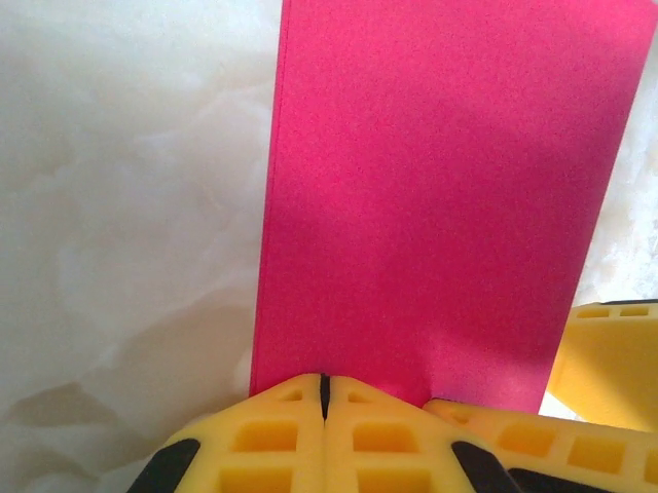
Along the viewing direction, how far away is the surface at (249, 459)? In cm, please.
about 6.0cm

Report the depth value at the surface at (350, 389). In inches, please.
about 3.3in

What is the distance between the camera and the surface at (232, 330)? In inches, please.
about 3.1in

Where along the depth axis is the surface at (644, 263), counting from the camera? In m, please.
about 0.220m

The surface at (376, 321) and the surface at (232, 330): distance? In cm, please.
about 3.6cm

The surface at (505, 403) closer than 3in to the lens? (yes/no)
no

